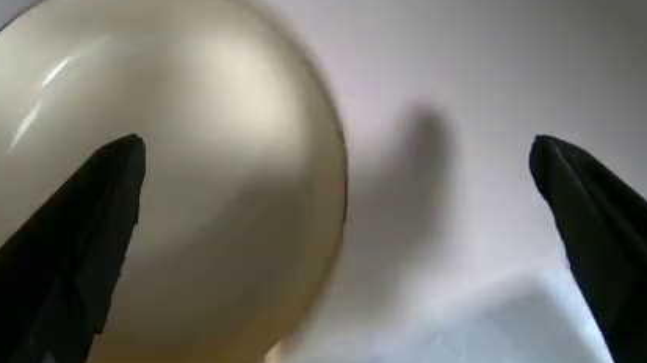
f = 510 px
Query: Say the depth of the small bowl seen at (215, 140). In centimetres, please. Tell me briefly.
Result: Depth: 20.4 cm.
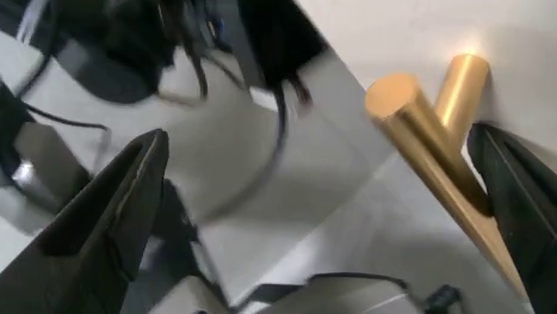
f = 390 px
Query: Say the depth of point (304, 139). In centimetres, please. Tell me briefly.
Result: Depth: 77.8 cm.
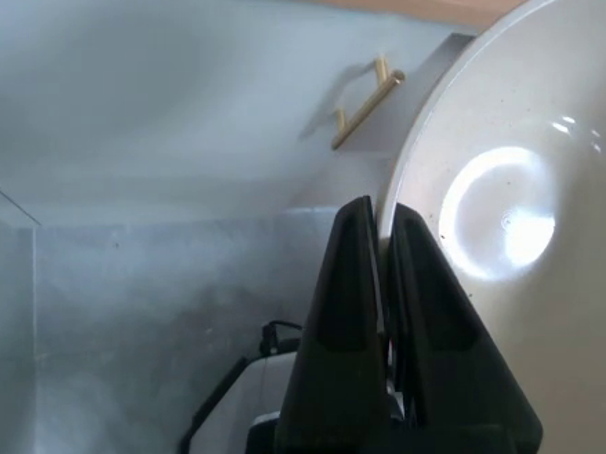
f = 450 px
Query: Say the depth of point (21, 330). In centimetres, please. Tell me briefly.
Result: Depth: 76.7 cm.
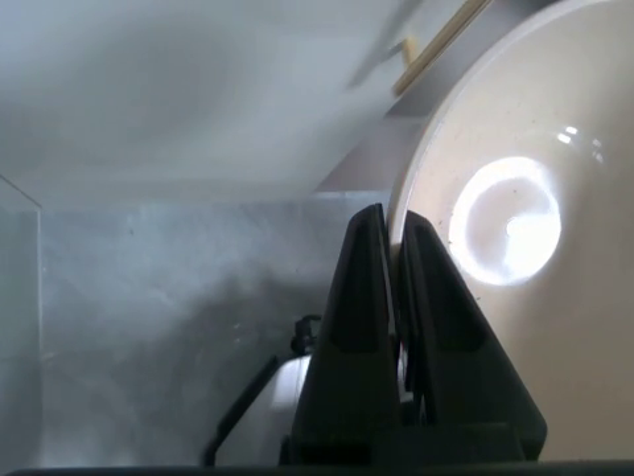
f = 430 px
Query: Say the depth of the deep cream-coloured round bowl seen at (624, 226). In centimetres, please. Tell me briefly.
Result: Depth: 17.2 cm.
